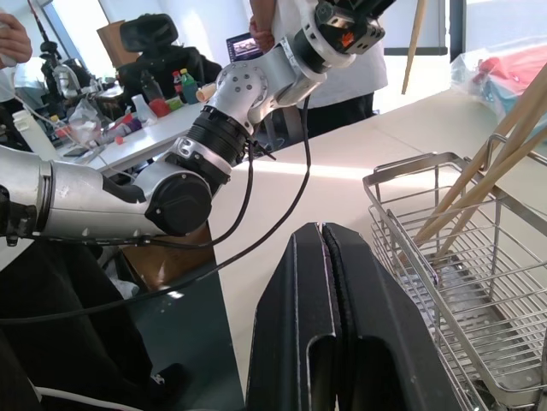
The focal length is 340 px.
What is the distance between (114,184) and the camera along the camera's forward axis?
301 mm

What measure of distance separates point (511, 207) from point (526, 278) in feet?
0.462

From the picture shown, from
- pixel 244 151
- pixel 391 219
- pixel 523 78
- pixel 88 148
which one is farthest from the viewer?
pixel 88 148

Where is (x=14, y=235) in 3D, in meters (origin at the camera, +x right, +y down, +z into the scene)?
(-0.196, 0.024, 0.256)

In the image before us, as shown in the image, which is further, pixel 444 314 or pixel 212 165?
pixel 212 165

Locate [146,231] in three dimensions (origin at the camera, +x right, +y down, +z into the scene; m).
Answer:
(-0.114, 0.025, 0.311)

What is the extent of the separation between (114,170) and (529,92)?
44.04 inches

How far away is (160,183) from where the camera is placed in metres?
0.302

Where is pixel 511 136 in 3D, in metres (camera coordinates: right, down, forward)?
(0.146, -0.041, 0.204)

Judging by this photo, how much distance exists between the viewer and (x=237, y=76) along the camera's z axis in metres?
0.337

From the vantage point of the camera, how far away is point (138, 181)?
1.052 feet

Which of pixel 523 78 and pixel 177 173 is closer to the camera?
pixel 177 173

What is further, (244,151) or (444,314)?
(244,151)

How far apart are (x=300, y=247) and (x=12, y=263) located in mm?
691

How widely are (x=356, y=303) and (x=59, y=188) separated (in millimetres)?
276

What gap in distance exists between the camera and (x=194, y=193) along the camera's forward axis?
31.5 centimetres

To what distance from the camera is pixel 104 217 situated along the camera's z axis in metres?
0.287

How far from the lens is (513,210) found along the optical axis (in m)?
0.239

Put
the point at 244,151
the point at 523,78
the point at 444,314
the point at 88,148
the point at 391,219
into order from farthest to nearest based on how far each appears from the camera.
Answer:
the point at 88,148
the point at 523,78
the point at 244,151
the point at 391,219
the point at 444,314

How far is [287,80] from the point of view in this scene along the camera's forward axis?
1.097 ft

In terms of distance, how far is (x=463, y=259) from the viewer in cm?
35.3

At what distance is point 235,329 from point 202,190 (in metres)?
0.168

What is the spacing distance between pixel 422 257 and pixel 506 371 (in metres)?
0.137
